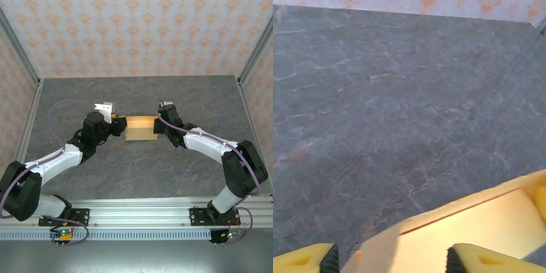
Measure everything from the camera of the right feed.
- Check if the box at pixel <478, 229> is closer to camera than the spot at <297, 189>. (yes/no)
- yes
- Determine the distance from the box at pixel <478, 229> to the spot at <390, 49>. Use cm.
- 34.5 centimeters
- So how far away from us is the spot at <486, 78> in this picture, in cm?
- 53.1 centimeters
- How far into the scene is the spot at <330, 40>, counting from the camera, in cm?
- 44.1 centimeters
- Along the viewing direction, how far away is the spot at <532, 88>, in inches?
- 22.3 inches
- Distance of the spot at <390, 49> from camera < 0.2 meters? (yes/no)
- no
